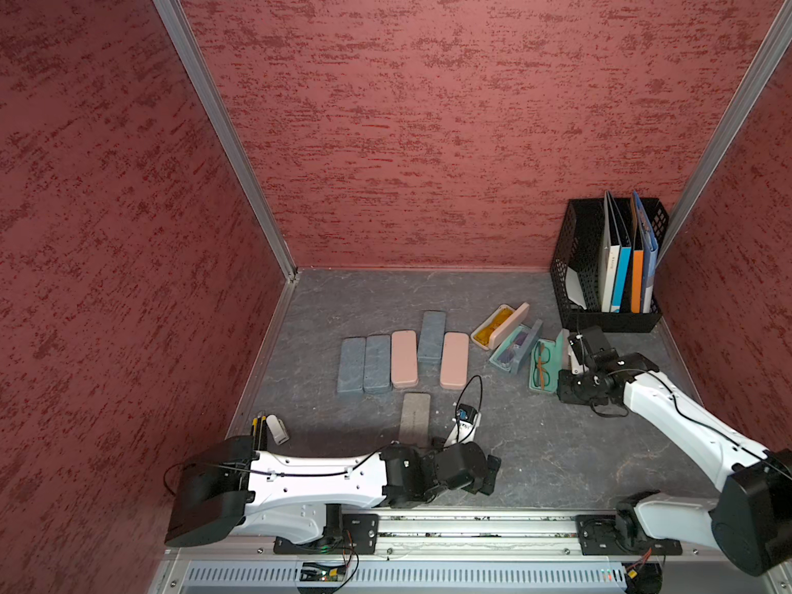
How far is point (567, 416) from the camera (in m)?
0.921
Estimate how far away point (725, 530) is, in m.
0.446
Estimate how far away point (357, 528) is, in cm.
75.6
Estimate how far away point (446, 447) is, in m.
0.705
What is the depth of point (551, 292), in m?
1.183
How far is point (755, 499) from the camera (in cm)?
40.5
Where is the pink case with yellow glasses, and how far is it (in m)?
(500, 324), 0.993 m
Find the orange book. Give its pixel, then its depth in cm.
(637, 260), 89.3 cm
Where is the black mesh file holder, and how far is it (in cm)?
(575, 271), 121.5 cm
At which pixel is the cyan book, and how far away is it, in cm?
(621, 289), 96.4 cm
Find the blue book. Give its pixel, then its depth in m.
(650, 253), 0.859 m
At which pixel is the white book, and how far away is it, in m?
(609, 260), 0.897 m
